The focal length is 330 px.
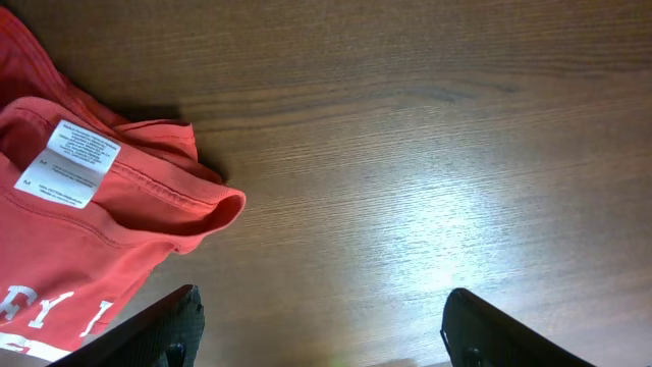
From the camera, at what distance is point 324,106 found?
0.257m

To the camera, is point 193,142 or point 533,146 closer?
point 193,142

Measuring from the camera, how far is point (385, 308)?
33.6 centimetres

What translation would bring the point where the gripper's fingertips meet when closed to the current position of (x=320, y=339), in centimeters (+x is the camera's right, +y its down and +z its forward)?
(-0.3, 12.9, 24.7)

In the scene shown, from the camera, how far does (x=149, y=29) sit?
225mm

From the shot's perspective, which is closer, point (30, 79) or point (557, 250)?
point (30, 79)

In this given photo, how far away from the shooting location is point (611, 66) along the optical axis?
272 millimetres

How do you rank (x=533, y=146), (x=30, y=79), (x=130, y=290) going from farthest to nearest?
(x=533, y=146) > (x=130, y=290) > (x=30, y=79)

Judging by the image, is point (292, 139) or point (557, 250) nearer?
point (292, 139)

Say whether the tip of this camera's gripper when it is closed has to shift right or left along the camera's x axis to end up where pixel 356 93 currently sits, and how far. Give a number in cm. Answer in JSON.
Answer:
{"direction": "right", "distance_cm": 2.6}

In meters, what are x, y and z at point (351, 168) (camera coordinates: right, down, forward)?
(0.024, -0.011, 0.278)

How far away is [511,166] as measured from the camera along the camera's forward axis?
11.60 inches

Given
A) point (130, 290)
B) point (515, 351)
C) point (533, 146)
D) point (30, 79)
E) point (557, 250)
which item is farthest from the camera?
point (557, 250)

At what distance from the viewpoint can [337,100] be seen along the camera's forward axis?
256mm

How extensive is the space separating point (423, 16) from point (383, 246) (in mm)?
195

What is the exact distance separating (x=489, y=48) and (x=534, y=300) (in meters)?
0.273

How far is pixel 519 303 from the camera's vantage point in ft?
1.168

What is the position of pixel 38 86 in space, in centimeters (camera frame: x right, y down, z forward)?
(-19.7, -6.7, 22.7)

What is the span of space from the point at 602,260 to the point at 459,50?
28.2 cm

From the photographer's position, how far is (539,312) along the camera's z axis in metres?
0.365

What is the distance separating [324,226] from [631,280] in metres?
0.354

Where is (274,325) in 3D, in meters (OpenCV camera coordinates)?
(-0.048, 0.143, 0.328)

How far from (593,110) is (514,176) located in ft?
0.277

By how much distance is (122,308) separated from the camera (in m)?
0.300

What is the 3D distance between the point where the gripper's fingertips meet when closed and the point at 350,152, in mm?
189

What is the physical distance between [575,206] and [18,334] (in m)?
0.500

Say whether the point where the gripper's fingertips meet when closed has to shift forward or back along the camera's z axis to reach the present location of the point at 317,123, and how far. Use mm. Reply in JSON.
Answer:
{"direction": "forward", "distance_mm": 166}
